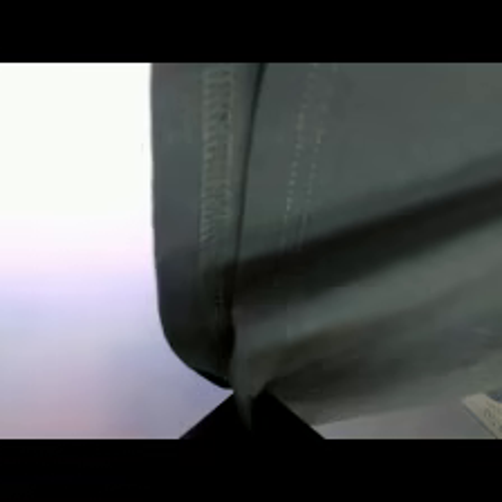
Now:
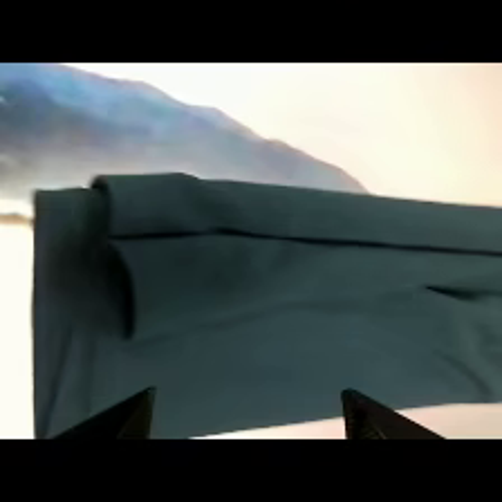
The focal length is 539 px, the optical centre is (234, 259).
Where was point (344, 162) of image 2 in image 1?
out of view
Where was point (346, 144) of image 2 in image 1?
out of view
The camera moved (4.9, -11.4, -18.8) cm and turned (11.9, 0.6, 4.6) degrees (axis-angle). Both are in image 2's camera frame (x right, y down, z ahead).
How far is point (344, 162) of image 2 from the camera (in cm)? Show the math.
Same point in image 1: out of view, so can't triangulate
Depth: about 34.2 cm
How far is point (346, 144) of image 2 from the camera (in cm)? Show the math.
Same point in image 1: out of view, so can't triangulate
Depth: about 33.8 cm
